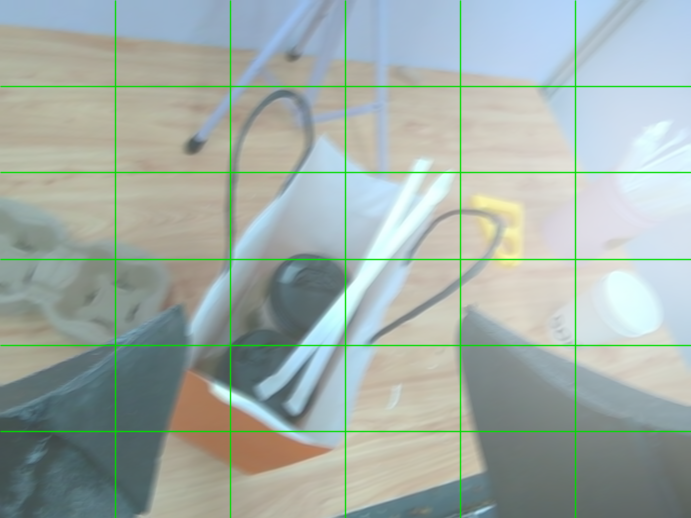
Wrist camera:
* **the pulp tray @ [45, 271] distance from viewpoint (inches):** 17
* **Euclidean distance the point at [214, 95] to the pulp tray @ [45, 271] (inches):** 15
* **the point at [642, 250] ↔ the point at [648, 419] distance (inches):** 39
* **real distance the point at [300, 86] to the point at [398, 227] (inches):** 19
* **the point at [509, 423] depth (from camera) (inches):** 4
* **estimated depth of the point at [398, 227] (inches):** 15
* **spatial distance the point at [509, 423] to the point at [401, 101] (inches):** 32
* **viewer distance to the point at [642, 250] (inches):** 36
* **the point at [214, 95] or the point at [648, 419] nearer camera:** point at [648, 419]
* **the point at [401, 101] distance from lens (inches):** 33
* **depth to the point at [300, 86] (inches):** 30
